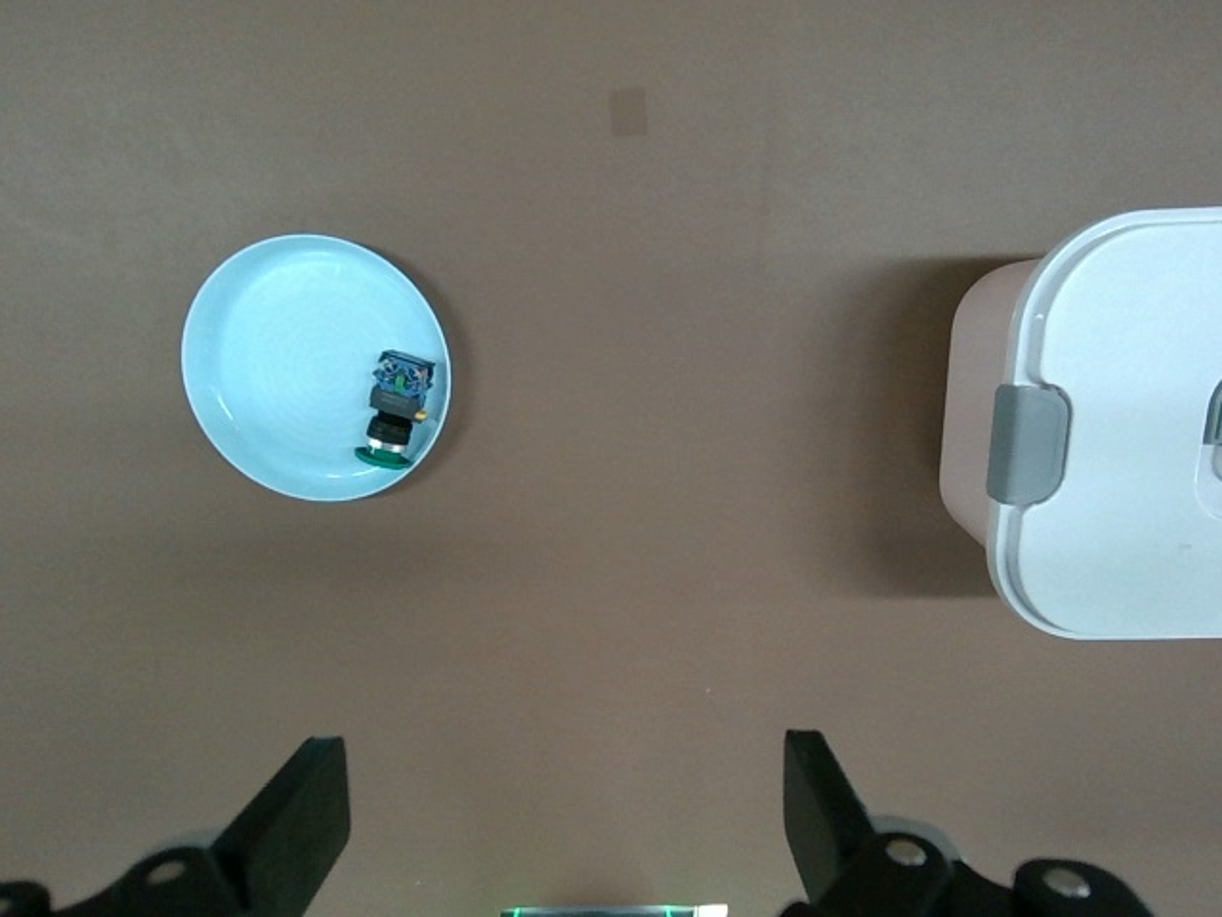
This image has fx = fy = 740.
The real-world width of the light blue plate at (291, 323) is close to 7.3 in.
